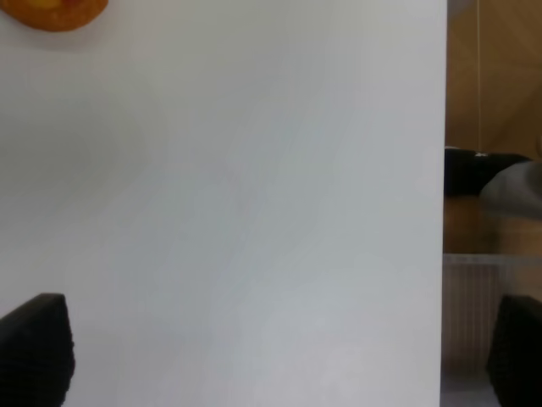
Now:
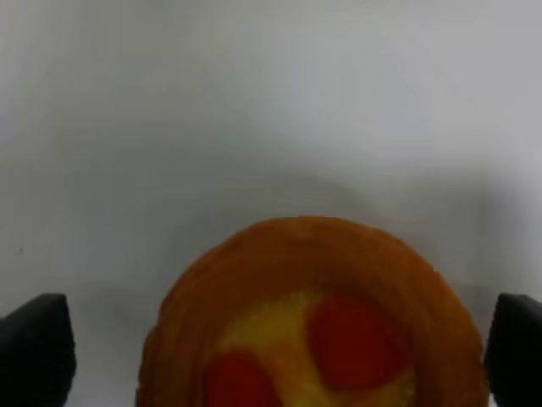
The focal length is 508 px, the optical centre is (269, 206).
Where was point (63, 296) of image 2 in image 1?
on the gripper
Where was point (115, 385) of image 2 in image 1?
out of view
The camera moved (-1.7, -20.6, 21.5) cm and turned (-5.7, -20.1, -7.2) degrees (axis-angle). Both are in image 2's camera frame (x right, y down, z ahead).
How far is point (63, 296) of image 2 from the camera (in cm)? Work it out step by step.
Match in image 1: it moves with the camera, so can't triangulate
Depth ≈ 11.5 cm
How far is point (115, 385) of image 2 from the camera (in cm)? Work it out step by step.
Match in image 1: out of view, so can't triangulate
Depth ≈ 12.9 cm
